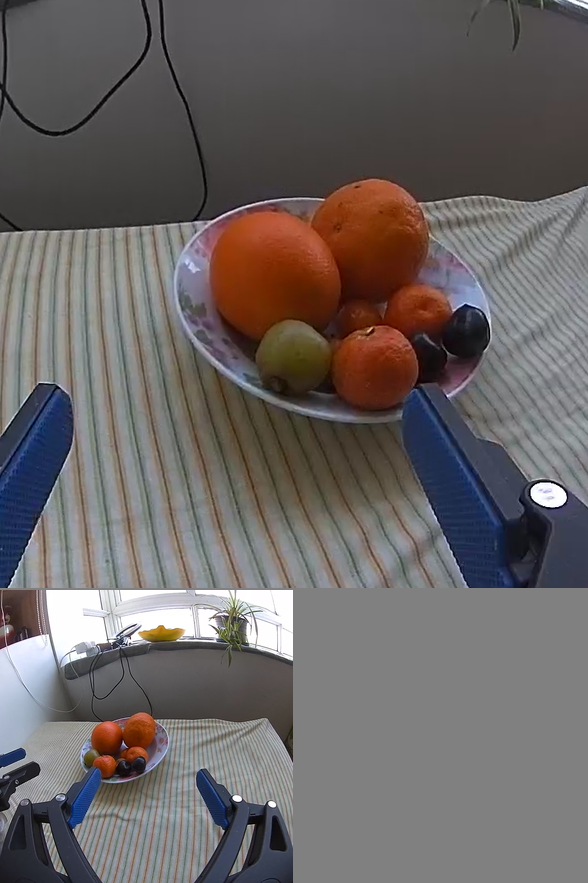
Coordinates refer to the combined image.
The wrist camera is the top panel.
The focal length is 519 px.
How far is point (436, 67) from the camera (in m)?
0.557
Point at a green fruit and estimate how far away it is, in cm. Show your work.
Position in the image: (293, 356)
Edges: (257, 348), (329, 367)
Span in pixels = sqrt((329 - 257)^2 + (367 - 348)^2) = 74 px
Real span ≈ 3.3 cm
Depth = focal length * real span / span in pixels = 519 * 3.3 / 74 = 23.1 cm
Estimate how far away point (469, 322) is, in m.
0.239
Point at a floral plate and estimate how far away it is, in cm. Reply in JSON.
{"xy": [194, 274], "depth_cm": 28.9}
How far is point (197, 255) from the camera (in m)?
0.300
